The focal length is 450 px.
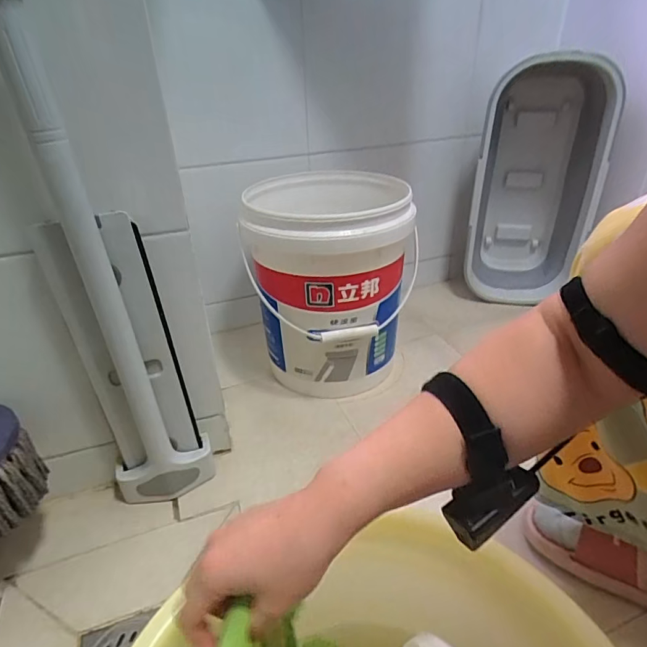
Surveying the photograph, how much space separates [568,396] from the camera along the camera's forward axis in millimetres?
299

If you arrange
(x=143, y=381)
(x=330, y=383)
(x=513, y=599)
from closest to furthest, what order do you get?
1. (x=513, y=599)
2. (x=143, y=381)
3. (x=330, y=383)

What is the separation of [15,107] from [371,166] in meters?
0.712

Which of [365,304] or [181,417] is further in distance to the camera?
[365,304]

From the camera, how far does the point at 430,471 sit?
297 mm

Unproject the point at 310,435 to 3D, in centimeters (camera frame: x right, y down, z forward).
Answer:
(-2.2, 18.8, 75.4)

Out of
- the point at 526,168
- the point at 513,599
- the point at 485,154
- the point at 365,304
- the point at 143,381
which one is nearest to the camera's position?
the point at 513,599

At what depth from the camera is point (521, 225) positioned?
1.221m

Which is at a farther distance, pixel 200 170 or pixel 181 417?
pixel 200 170

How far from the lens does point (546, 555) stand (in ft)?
1.854

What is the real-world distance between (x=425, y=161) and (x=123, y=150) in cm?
66.0

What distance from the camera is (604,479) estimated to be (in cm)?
49.3

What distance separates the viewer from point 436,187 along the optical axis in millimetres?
1118

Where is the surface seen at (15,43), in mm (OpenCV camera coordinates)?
(-250, -227, 366)

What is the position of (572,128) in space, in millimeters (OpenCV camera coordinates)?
(612, -479, 1108)

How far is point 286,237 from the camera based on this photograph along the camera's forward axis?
67.2 centimetres

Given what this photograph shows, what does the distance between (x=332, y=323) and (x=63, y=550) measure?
1.650 ft

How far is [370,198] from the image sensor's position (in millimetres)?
921

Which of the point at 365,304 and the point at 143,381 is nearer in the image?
the point at 143,381

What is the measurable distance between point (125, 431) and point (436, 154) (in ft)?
2.926

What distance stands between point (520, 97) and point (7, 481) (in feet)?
4.014

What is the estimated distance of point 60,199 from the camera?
0.447 m

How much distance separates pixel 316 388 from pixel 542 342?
0.578 metres
